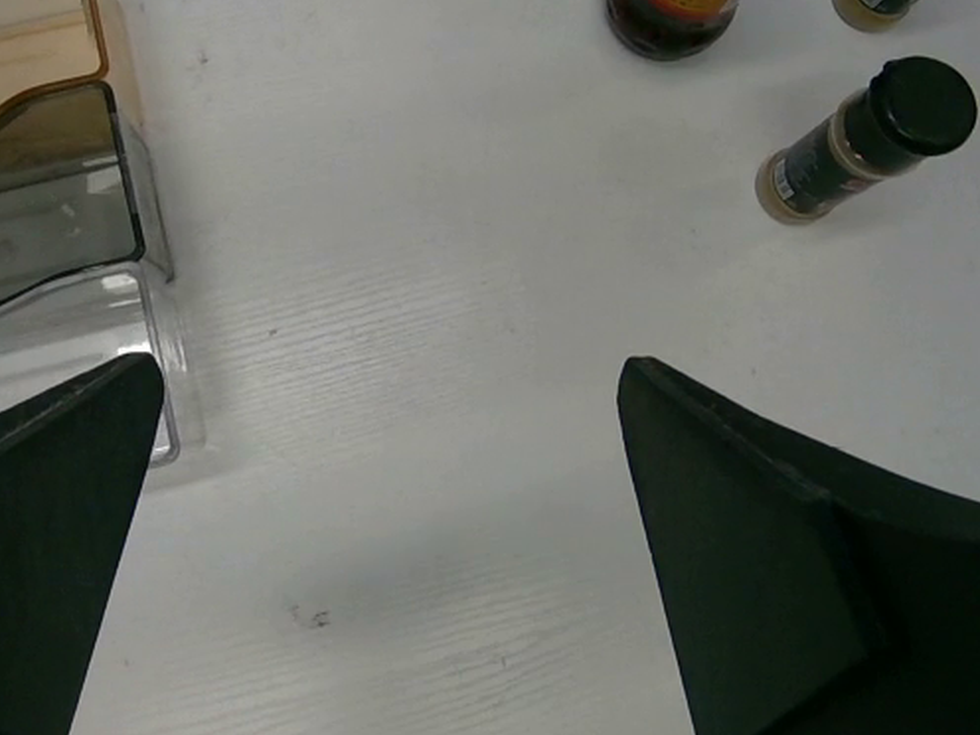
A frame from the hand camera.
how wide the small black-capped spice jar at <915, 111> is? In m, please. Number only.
0.035
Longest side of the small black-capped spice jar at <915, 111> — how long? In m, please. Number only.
0.102
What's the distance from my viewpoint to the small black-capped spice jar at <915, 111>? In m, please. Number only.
0.289
